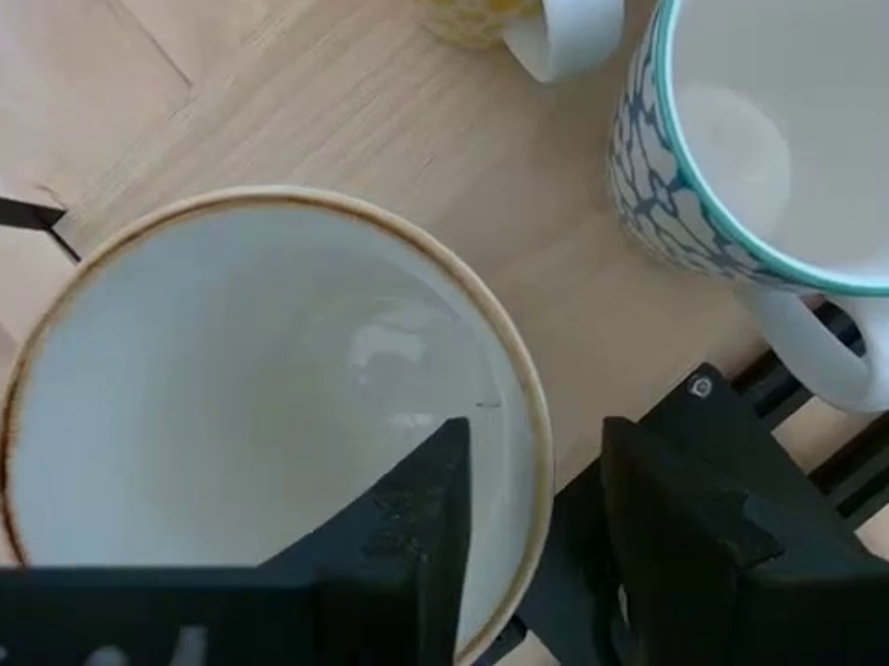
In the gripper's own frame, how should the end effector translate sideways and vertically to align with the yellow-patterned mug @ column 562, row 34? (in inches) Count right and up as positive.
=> (0.2, 2.8)
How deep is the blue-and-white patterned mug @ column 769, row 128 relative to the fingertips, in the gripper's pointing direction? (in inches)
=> 5.0
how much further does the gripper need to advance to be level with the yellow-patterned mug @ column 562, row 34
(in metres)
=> 0.044
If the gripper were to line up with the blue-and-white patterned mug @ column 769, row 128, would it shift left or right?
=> right
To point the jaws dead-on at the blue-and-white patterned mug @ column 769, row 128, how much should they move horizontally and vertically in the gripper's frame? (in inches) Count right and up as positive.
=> (3.5, 2.0)
